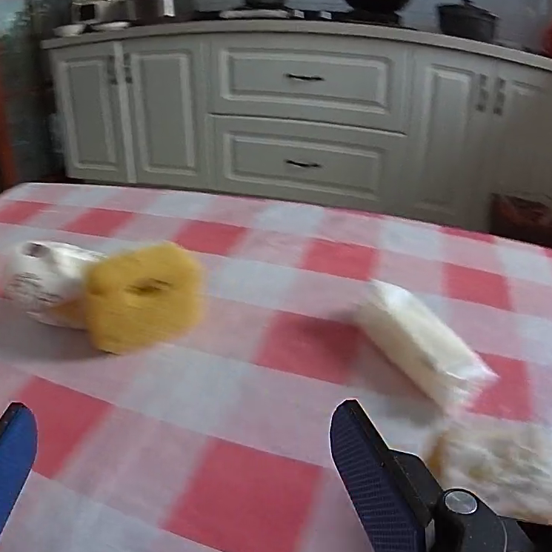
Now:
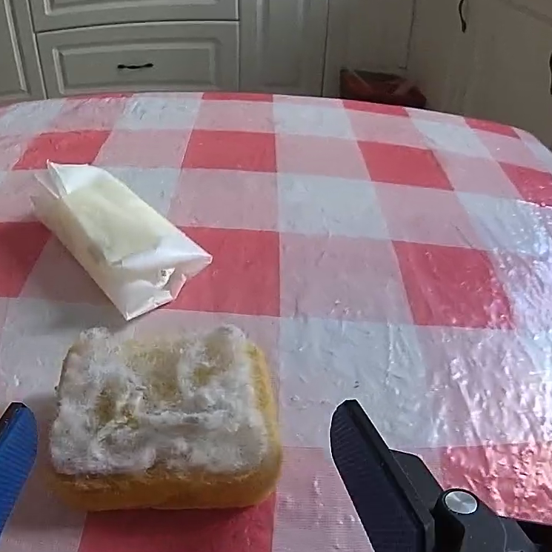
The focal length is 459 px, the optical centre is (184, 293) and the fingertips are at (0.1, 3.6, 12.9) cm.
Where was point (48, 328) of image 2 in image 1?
[386, 415]
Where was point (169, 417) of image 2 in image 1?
[515, 479]
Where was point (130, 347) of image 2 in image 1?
[477, 435]
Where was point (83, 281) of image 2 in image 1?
[403, 381]
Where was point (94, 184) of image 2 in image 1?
[408, 304]
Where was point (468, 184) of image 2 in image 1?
out of view
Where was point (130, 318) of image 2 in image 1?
[449, 414]
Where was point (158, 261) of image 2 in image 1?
[474, 375]
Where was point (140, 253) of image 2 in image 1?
[459, 367]
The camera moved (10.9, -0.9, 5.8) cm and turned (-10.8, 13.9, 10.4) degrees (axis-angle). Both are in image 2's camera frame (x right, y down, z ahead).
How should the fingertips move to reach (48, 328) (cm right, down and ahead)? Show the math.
In image 1: (386, 415)
Lens distortion: too large to triangulate
Depth ≈ 18.3 cm
Right of the camera ≈ -5.6 cm
Down from the camera ≈ 1.5 cm
Offset = (right, down, depth) − fingertips = (-5.6, 1.5, 18.3) − (0.1, 3.6, 12.9) = (-5.7, -2.1, 5.4) cm
Is that point where the fingertips would close? no
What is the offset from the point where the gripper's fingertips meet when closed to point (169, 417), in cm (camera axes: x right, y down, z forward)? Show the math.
In image 1: (515, 479)
Lens distortion: too large to triangulate
Depth ≈ 11.8 cm
Right of the camera = (x − centre x) × depth ÷ focal length = (169 − 184) × 11.8 ÷ 459 = -0.4 cm
Down from the camera = (y − centre y) × depth ÷ focal length = (417 − 293) × 11.8 ÷ 459 = 3.2 cm
Offset = (right, down, depth) − fingertips = (-0.4, 3.2, 11.8) − (0.1, 3.6, 12.9) = (-0.5, -0.4, -1.1) cm
Is that point where the fingertips would close? yes
